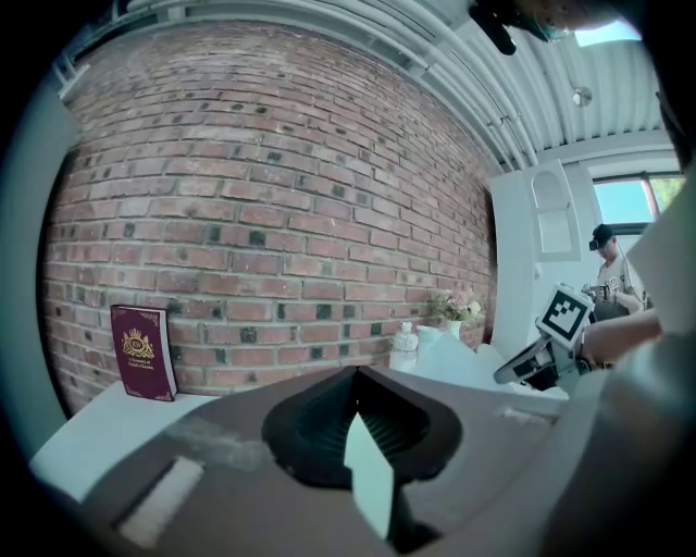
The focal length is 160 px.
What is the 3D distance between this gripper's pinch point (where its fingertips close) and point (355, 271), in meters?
0.373

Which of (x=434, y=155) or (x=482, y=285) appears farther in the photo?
(x=482, y=285)

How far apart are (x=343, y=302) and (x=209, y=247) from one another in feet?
1.209

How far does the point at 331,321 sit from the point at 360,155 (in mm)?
548

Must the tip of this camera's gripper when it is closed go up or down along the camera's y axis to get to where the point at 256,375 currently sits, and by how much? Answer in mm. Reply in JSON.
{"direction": "down", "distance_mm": 186}

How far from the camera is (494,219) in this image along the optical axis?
3.363 ft

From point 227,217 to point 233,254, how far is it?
0.091 m

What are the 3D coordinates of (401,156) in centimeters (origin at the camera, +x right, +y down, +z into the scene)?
(20.0, -51.7, 55.6)

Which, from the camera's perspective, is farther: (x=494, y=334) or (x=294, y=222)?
(x=494, y=334)

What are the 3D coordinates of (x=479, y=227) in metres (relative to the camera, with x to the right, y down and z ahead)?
(0.804, -0.349, 0.864)

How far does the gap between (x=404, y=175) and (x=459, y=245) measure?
0.448 metres

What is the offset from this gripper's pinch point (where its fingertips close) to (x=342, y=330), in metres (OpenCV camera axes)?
(-0.039, 0.084, 0.348)

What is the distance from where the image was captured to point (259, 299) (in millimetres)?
359

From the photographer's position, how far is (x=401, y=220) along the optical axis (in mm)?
552

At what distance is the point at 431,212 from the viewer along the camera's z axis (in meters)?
0.630

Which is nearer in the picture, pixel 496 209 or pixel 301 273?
pixel 301 273

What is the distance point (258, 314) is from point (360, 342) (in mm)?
301

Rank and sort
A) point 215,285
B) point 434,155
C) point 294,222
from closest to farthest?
point 215,285 → point 294,222 → point 434,155

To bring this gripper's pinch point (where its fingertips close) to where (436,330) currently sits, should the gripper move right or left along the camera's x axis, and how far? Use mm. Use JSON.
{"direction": "right", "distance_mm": 261}

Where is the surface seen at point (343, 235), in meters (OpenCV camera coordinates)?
(-0.027, -0.133, 0.452)

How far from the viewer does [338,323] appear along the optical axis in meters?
0.453

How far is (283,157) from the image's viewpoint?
1.197 ft

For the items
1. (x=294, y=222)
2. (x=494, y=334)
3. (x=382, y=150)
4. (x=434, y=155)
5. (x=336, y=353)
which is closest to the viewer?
(x=294, y=222)

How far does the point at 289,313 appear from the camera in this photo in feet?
1.289

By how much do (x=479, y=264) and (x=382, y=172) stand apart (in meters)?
0.802

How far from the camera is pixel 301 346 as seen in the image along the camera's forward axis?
40.6cm

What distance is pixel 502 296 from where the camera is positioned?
827 mm
